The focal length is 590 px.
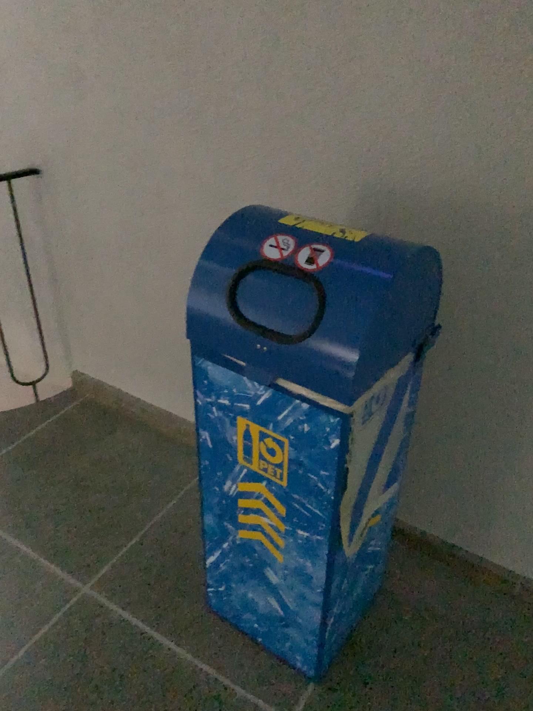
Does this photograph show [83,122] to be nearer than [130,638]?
No

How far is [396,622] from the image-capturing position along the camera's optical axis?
162 cm

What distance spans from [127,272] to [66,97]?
0.57 m

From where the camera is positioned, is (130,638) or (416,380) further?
(130,638)

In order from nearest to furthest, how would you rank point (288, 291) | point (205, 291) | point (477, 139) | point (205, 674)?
1. point (288, 291)
2. point (205, 291)
3. point (477, 139)
4. point (205, 674)

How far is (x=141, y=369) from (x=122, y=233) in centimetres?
54

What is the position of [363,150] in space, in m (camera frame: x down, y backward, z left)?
(-0.46, -1.37, -0.23)

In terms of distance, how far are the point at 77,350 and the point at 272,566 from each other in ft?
4.70

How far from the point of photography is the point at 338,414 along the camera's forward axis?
1.03 metres

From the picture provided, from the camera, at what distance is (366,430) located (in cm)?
112

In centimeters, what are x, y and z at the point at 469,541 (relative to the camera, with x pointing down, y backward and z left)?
(57, -173, -60)

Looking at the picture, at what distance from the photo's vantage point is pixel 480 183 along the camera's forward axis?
126 cm

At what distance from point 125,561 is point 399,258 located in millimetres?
1275

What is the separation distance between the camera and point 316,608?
1.33 meters

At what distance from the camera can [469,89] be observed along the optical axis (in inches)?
46.9

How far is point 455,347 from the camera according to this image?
4.85 feet

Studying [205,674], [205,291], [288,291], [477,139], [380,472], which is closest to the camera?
[288,291]

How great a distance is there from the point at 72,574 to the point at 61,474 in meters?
0.44

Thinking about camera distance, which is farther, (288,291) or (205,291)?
(205,291)

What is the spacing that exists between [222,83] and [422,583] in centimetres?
148

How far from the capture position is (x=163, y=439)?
2.24m

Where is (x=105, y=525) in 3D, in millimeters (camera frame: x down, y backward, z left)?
(564, -1881, 510)

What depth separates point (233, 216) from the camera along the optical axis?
1.17 meters
